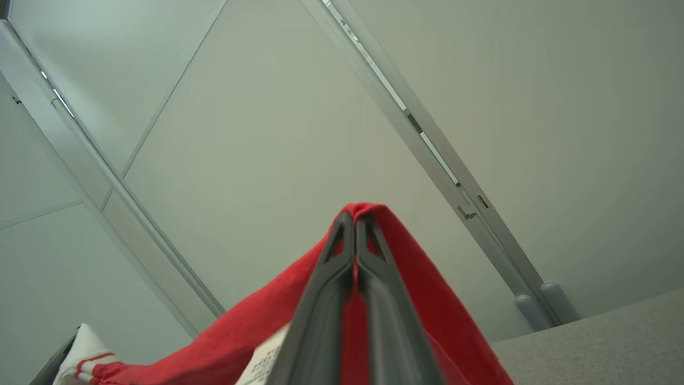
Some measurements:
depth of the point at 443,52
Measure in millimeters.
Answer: ~524 mm
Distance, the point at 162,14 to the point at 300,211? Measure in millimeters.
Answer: ~638 mm
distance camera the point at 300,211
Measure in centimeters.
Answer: ~76.7 cm
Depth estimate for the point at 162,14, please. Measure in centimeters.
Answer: ~74.5 cm
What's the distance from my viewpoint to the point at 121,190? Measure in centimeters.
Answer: ~103.1 cm
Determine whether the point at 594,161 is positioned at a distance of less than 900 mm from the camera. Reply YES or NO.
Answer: YES
